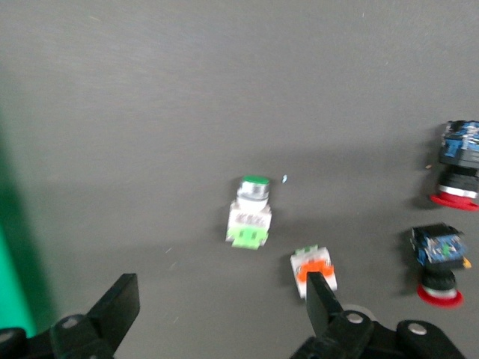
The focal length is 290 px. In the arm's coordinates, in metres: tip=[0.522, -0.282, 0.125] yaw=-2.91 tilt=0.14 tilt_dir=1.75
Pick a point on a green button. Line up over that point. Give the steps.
Green button: at (248, 213)
Going straight down, the gripper lands at: (231, 221)
Offset right in the picture ≈ 0.016 m
Offset up in the picture ≈ 0.007 m
Picture right, in the arm's axes = (cos(yaw), sin(yaw)) = (cos(-2.91), sin(-2.91)) = (-0.973, -0.230)
Picture up, in the arm's axes = (-sin(yaw), cos(yaw)) = (0.230, -0.973)
Move = offset right × picture right + offset up × picture up = 0.016 × (-0.973, -0.230) + 0.007 × (0.230, -0.973) = (-0.014, -0.010) m
New position = tip + move = (0.522, -0.282) + (-0.014, -0.010) = (0.508, -0.292) m
Length of the move = √((-0.014)² + (-0.010)²) = 0.017 m
Lined up before the move (within 0.02 m)? 0.017 < 0.02, so yes
